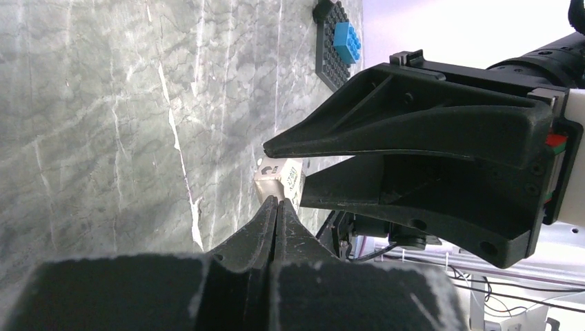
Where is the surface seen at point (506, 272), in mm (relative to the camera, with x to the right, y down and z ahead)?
(518, 253, 711)

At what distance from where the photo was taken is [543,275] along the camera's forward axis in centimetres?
67.7

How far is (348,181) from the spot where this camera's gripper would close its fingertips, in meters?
0.051

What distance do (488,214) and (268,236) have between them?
0.347ft

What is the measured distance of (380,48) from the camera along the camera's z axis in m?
0.679

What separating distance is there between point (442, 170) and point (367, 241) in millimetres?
450

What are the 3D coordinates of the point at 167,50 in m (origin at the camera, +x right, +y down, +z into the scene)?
(-0.067, -0.063, 0.160)

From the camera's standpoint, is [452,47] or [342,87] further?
[452,47]

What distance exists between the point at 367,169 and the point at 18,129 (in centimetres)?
16.4

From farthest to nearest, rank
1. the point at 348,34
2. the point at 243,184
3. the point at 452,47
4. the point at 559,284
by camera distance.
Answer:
the point at 559,284 > the point at 452,47 > the point at 348,34 > the point at 243,184

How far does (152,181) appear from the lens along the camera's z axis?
15.4cm

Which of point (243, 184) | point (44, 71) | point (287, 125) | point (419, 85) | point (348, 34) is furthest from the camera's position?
point (348, 34)

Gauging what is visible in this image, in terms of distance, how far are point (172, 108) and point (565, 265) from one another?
2.849 ft

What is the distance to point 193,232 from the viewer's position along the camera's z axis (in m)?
0.181

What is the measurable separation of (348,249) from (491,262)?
0.365 meters

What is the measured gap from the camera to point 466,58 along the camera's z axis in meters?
0.620

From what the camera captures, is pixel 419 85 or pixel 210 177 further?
pixel 210 177

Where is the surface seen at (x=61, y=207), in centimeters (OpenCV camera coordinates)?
(-9.0, 1.6, 11.4)

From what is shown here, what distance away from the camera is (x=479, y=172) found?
0.450ft

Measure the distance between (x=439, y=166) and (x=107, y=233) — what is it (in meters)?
0.166

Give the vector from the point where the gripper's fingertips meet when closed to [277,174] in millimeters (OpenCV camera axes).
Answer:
(-1, -14, 1)

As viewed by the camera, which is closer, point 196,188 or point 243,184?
point 196,188

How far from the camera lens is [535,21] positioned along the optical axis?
1.833 ft

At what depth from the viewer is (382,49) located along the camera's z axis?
0.678 metres

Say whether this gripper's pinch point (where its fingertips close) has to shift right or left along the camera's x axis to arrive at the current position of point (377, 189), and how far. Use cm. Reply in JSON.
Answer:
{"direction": "right", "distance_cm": 5.4}

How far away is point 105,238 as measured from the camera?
131 millimetres

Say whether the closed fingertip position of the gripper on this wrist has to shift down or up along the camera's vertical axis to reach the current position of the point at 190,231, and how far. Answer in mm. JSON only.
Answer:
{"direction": "down", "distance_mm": 21}
